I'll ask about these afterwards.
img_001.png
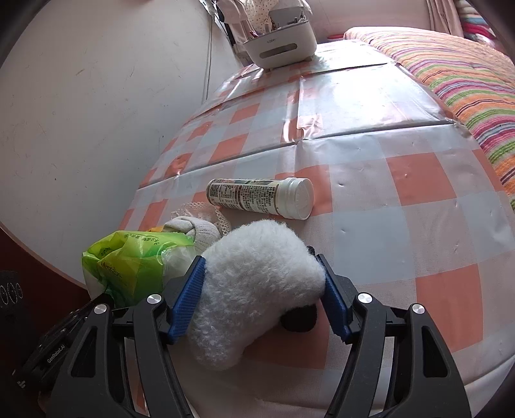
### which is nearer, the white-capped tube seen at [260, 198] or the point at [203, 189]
The white-capped tube seen at [260, 198].

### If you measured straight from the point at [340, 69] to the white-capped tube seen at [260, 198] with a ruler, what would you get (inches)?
About 14.3 inches.

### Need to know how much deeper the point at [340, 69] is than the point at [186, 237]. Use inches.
About 6.1 inches.

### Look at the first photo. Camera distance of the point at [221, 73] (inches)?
About 37.1 inches.

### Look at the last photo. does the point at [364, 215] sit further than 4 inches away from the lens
Yes.

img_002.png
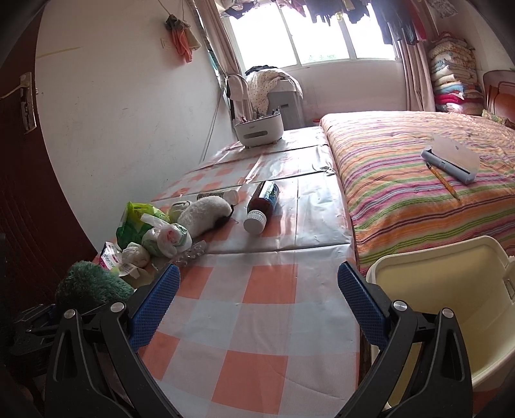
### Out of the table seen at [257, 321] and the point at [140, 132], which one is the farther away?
The point at [140, 132].

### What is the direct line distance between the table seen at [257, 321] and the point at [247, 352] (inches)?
About 1.4 inches.

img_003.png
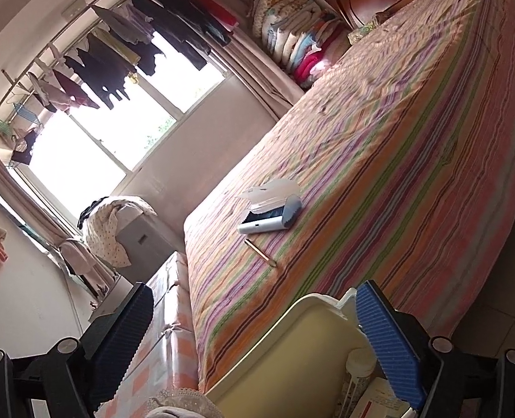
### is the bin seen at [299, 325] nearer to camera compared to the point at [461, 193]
Yes.

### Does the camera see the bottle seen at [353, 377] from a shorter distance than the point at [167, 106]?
Yes.

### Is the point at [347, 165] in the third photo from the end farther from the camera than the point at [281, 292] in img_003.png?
No.

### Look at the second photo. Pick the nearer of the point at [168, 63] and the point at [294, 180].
The point at [294, 180].

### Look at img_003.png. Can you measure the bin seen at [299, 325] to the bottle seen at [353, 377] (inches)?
About 3.4 inches.

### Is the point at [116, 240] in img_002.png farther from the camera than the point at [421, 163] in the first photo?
Yes.

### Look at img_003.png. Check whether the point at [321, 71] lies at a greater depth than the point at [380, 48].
Yes.

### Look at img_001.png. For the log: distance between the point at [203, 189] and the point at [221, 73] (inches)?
About 41.7 inches.

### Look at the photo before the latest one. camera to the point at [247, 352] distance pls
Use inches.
About 5.6 inches.

